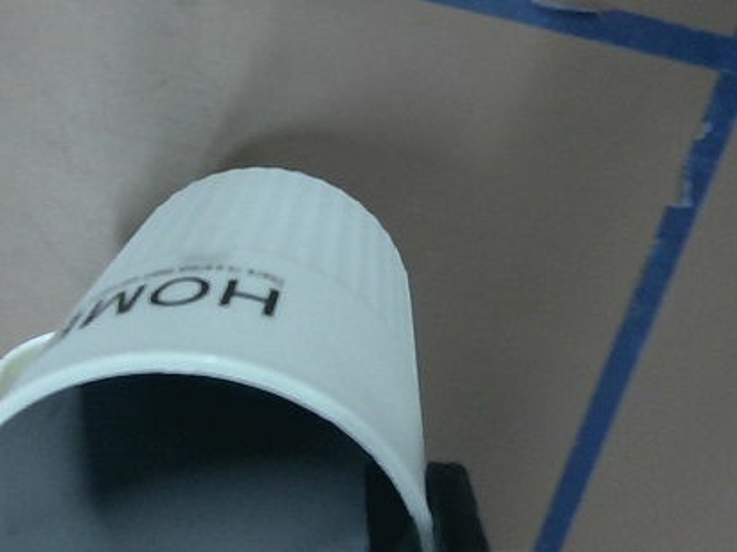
Query: Estimate the camera's range to pixel x=721, y=337.
A: 0.272 m
B: 0.585 m
Result: A
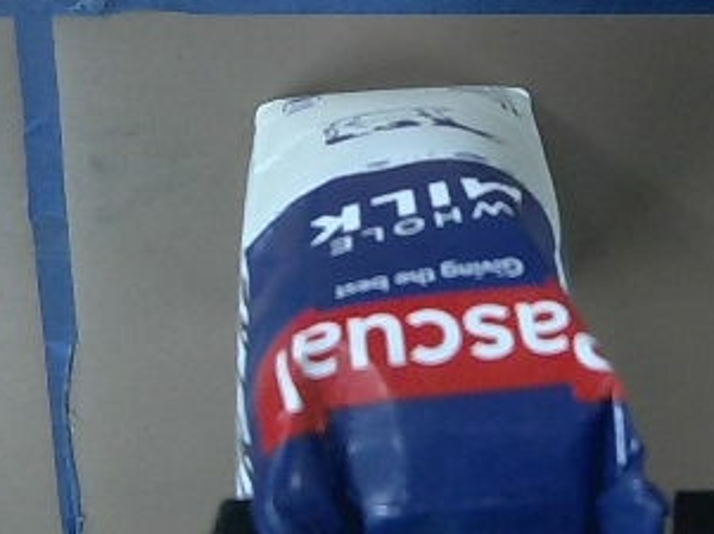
Query: Estimate the camera's range to pixel x=644, y=371.
A: 0.620 m
B: 0.180 m
C: 0.334 m
Result: C
